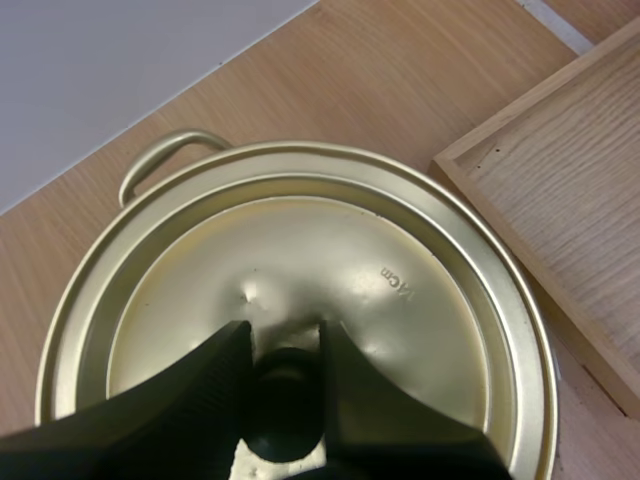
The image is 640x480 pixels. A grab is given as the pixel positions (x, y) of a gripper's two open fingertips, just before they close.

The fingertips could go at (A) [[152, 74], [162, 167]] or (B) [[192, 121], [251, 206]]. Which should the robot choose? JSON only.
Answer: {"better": "B", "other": "finger_hits_object"}

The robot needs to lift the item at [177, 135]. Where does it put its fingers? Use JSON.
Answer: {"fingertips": [[136, 221], [244, 136]]}

